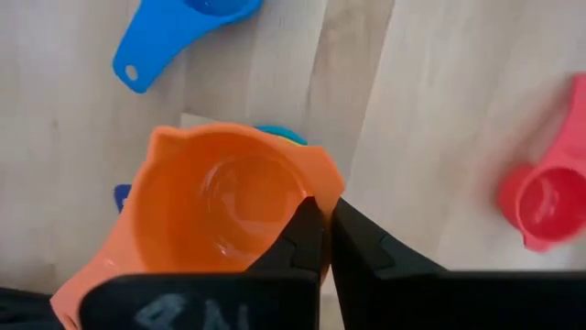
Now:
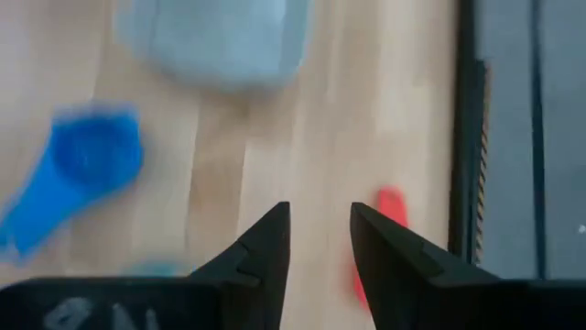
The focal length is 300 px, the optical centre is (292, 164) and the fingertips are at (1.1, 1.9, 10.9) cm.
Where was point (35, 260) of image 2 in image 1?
[150, 91]
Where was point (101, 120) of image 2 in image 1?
out of view
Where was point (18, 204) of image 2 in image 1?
[127, 32]
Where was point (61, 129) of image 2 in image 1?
out of view
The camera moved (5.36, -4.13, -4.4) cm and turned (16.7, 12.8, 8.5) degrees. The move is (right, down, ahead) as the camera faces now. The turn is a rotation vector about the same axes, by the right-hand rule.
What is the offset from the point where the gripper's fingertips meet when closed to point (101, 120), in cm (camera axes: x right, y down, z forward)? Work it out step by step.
In image 1: out of view, so can't triangulate
Estimated depth ≈ 23.5 cm
Right of the camera ≈ -15.2 cm
Down from the camera ≈ -3.4 cm
From the fingertips = (right, down, depth) − fingertips = (-15.2, -3.4, 23.5) − (1.1, 1.9, 10.9) = (-16.3, -5.3, 12.6) cm
Would the fingertips close on that exact spot? no
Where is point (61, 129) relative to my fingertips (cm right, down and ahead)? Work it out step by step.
In image 1: out of view, so can't triangulate
Estimated depth ≈ 22.5 cm
Right of the camera ≈ -17.6 cm
Down from the camera ≈ -2.6 cm
From the fingertips = (right, down, depth) − fingertips = (-17.6, -2.6, 22.5) − (1.1, 1.9, 10.9) = (-18.7, -4.5, 11.6) cm
Would the fingertips close on that exact spot? no
